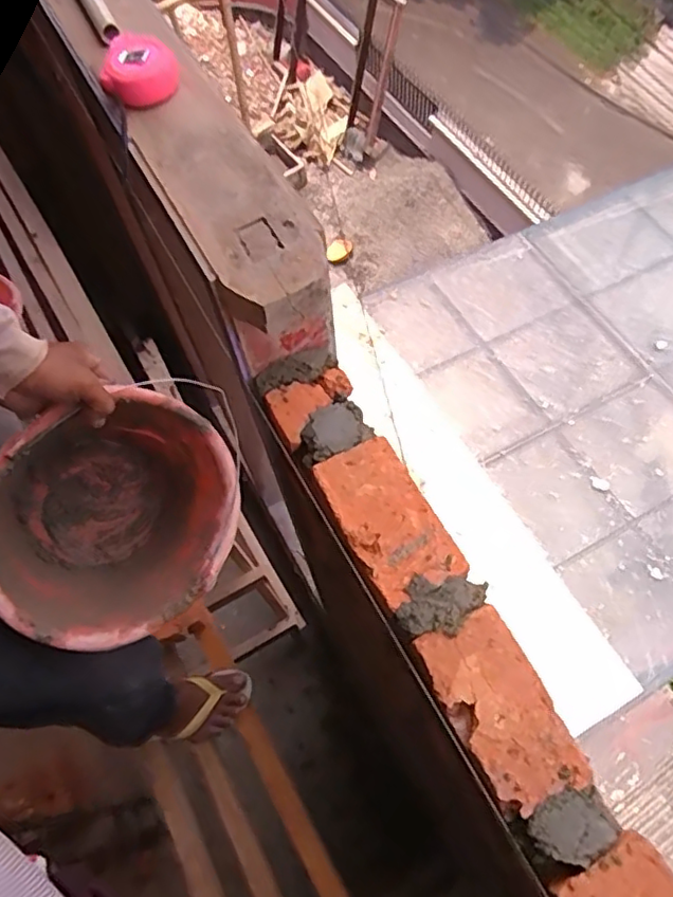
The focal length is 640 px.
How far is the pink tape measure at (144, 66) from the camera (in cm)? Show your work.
Opposite edges: (99, 72), (179, 72)
Physical size ≈ 9.7 cm
Size in pixels = 179 - 99 = 80 px
Distance = focal length × physical size / size in pixels = 640 × 9.7 / 80 = 77.6 cm
